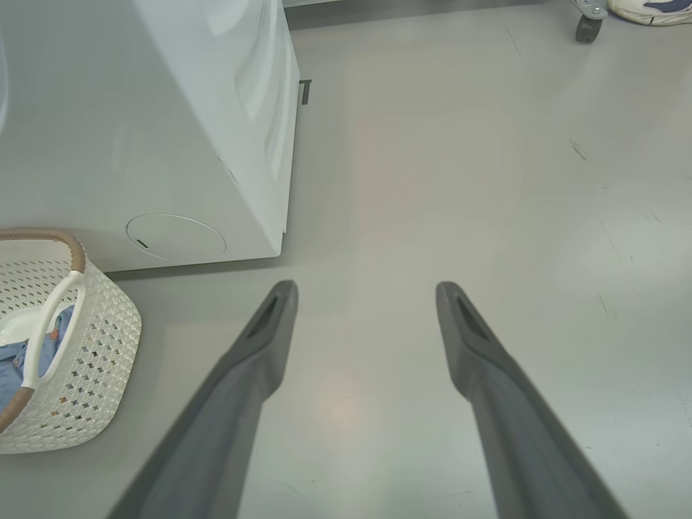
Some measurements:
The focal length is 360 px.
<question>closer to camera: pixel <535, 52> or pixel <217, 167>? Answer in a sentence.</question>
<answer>In the depth comparison of pixel <535, 52> and pixel <217, 167>, the closer one is pixel <217, 167>.</answer>
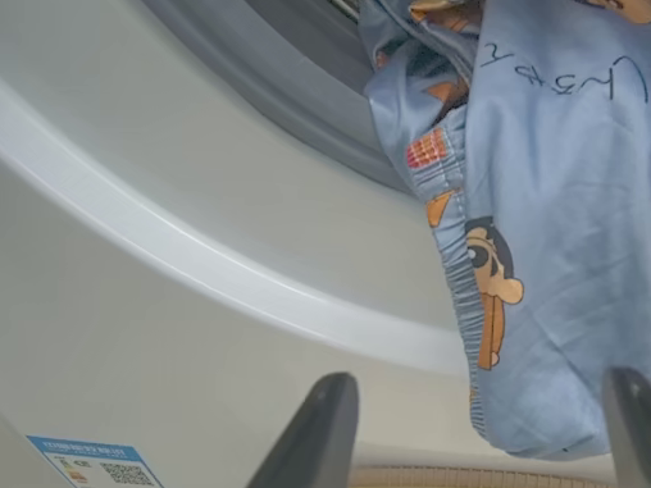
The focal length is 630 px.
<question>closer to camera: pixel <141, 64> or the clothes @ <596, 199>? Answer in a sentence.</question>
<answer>In the depth comparison of pixel <141, 64> and the clothes @ <596, 199>, the closer one is the clothes @ <596, 199>.</answer>
